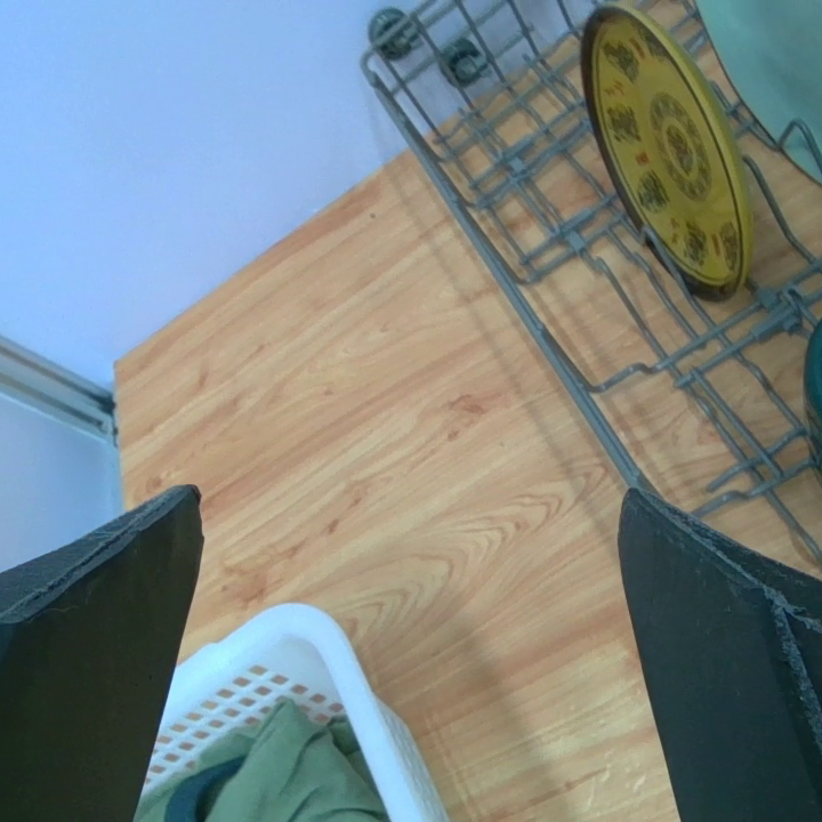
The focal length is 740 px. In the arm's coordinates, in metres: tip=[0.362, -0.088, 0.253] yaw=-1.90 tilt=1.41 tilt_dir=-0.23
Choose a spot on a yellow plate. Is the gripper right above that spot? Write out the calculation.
Yellow plate: pixel (659, 123)
Going straight down, the gripper lands at: (688, 687)
Error right in the picture ≈ 0.049 m, after correcting for the viewing angle (in raw pixels, the point is left of the landing spot)
Error up in the picture ≈ 0.236 m
Picture right, in the arm's axes = (cos(yaw), sin(yaw)) = (cos(-1.90), sin(-1.90)) = (-0.323, -0.946)
Picture up, in the arm's axes = (-sin(yaw), cos(yaw)) = (0.946, -0.323)
Move = error right * picture right + error up * picture up = 0.049 * (-0.323, -0.946) + 0.236 * (0.946, -0.323) = (0.207, -0.123) m
New position = tip + move = (0.362, -0.088) + (0.207, -0.123) = (0.569, -0.211) m
Distance to move = sqrt(0.207^2 + (-0.123)^2) = 0.241 m
Lined up (within 0.02 m)? 0.241 >= 0.02, so no
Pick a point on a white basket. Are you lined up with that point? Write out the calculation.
White basket: pixel (283, 658)
Going straight down, the gripper lands at: (688, 687)
Error right in the picture ≈ -0.159 m
Error up in the picture ≈ 0.012 m
Picture right, in the arm's axes = (cos(yaw), sin(yaw)) = (cos(-1.90), sin(-1.90)) = (-0.323, -0.946)
Picture up, in the arm's axes = (-sin(yaw), cos(yaw)) = (0.946, -0.323)
Move = error right * picture right + error up * picture up = -0.159 * (-0.323, -0.946) + 0.012 * (0.946, -0.323) = (0.063, 0.147) m
New position = tip + move = (0.362, -0.088) + (0.063, 0.147) = (0.425, 0.059) m
Distance to move = sqrt(0.063^2 + 0.147^2) = 0.160 m
Lined up (within 0.02 m)? 0.160 >= 0.02, so no
